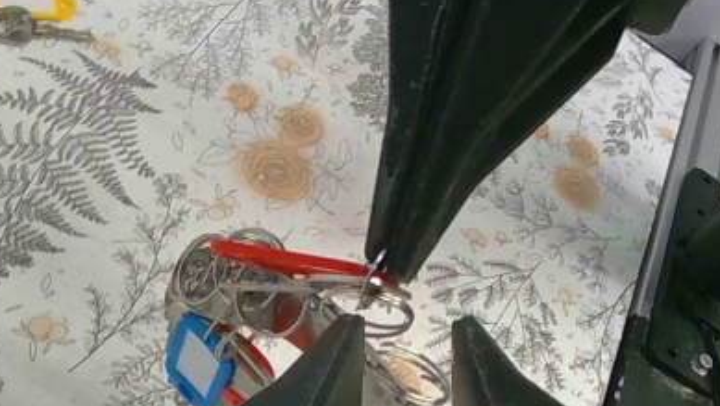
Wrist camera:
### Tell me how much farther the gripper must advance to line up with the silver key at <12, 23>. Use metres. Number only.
0.264

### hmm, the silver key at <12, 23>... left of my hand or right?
left

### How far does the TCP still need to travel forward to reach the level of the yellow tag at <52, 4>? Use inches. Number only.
11.3

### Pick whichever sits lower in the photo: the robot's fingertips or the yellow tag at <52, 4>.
the robot's fingertips

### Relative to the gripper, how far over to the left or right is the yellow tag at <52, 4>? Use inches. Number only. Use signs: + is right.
-8.2

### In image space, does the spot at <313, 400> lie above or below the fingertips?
below

